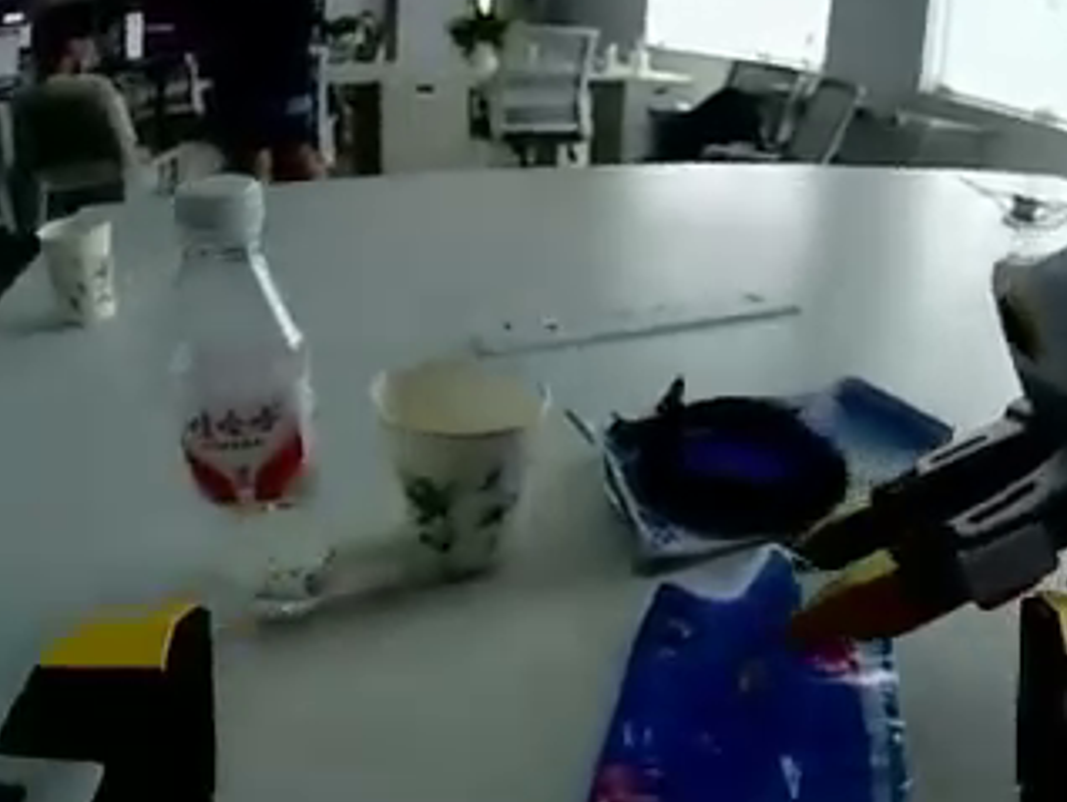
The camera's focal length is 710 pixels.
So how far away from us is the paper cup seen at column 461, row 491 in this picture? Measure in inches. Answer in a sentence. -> I'd say 10.8 inches.
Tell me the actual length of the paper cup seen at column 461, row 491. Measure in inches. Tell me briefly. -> 3.3 inches, roughly.
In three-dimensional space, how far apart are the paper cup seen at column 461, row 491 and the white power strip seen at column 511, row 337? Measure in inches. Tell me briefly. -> Just about 10.3 inches.
